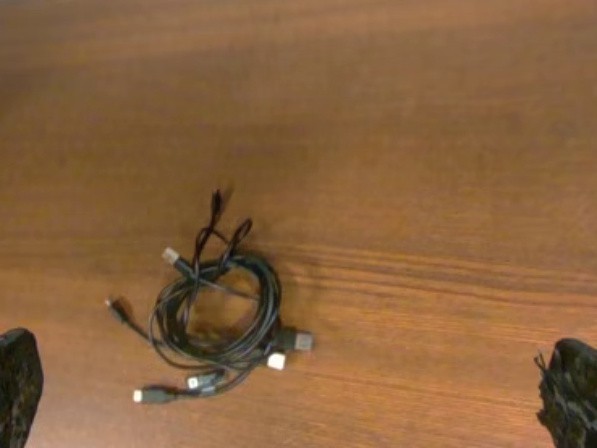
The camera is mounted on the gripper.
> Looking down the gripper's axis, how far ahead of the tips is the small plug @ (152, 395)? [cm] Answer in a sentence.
The remaining forward travel before the fingers are even with the small plug @ (152, 395) is 25.0 centimetres.
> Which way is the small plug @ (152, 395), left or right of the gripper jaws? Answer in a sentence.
Relative to my fingers, the small plug @ (152, 395) is on my left.
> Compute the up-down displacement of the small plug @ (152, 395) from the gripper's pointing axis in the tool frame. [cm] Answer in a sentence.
In the wrist view, the vertical jog that puts the tool tip in line with the small plug @ (152, 395) is 28.7 centimetres down.
